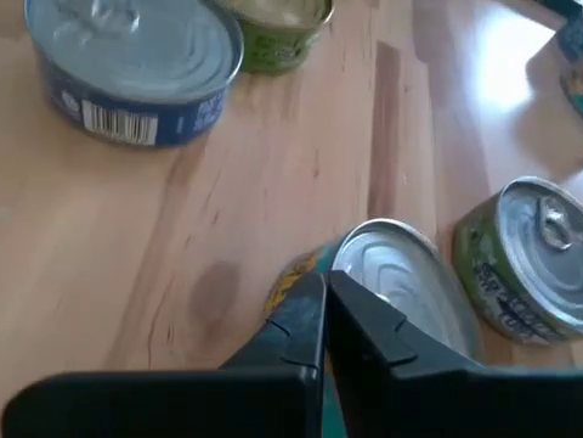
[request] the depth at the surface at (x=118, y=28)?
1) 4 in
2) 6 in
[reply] 2) 6 in
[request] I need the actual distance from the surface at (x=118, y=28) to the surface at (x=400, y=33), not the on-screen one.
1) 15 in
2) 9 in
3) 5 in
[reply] 2) 9 in
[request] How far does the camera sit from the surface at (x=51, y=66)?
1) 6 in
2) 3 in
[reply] 1) 6 in
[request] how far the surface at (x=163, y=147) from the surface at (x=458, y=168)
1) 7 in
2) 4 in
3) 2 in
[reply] 1) 7 in
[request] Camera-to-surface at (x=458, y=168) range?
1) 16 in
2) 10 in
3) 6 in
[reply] 2) 10 in
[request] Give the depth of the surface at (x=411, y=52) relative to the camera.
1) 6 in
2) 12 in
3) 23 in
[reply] 2) 12 in
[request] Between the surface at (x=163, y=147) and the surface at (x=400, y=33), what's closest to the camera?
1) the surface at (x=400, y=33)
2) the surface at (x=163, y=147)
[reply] 2) the surface at (x=163, y=147)
